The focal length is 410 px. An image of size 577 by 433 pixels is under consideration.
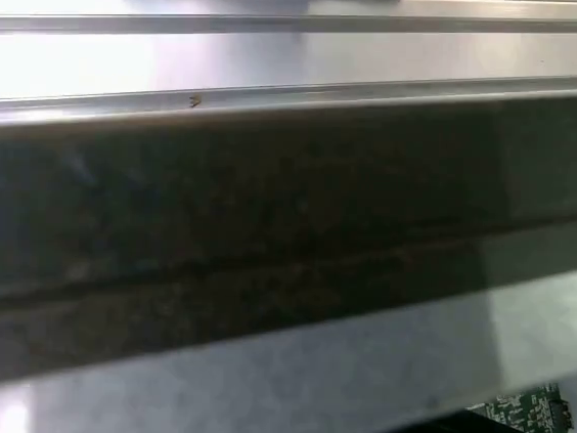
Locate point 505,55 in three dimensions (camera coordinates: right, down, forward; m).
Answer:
(0.136, -0.100, 0.250)

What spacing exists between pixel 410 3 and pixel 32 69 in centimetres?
20.4

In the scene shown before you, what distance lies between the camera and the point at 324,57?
8.61 inches

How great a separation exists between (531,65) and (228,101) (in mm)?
196

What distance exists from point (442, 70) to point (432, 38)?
2.0 cm

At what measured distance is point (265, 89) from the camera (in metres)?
0.208

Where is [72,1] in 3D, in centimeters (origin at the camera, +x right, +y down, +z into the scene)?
(-10.2, -10.1, 18.7)

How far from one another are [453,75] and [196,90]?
14.9 cm

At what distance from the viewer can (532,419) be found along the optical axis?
0.195 m

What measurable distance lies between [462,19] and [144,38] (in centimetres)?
18.6

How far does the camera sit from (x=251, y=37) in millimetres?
209

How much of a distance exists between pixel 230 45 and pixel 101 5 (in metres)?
0.063

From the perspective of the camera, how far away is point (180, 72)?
0.649ft

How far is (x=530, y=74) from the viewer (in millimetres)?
254

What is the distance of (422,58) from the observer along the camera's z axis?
0.768 feet

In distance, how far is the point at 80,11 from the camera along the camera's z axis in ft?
0.617

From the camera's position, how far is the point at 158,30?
0.647ft

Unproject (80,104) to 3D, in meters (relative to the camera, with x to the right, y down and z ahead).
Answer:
(-0.095, -0.051, 0.184)

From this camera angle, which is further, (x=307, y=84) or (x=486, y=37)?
(x=486, y=37)
